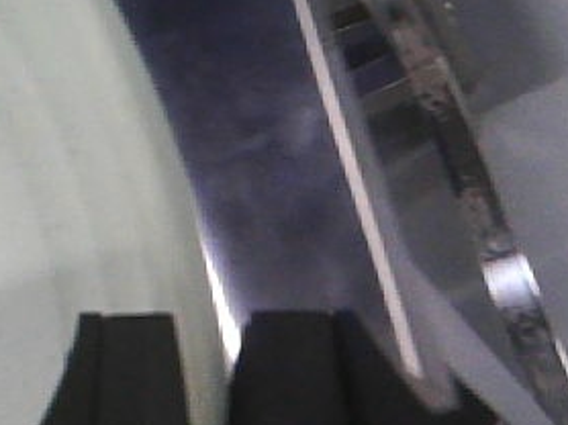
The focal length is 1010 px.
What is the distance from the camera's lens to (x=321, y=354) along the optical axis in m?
0.105

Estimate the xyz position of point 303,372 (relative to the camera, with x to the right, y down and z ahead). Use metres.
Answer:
(0.002, 0.016, 0.103)

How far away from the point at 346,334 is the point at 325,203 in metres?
0.215

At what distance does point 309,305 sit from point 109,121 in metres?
0.186

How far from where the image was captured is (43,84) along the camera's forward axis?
0.131 m

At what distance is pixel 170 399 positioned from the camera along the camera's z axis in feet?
0.308

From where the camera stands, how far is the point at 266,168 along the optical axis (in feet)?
1.100

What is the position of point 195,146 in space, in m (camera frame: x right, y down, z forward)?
(-0.031, -0.023, 0.346)

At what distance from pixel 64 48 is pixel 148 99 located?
16 millimetres

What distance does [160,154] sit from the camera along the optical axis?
0.372 ft

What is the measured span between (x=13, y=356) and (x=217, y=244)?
173mm

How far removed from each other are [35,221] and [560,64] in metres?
1.173

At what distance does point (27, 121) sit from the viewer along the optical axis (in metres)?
0.137

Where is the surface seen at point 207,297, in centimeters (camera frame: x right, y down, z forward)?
(-0.8, 0.9, 11.1)

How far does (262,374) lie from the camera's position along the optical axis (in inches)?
4.02

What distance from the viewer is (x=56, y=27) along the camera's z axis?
12.2cm

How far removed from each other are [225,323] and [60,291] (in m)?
0.161

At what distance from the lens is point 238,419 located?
0.098 metres
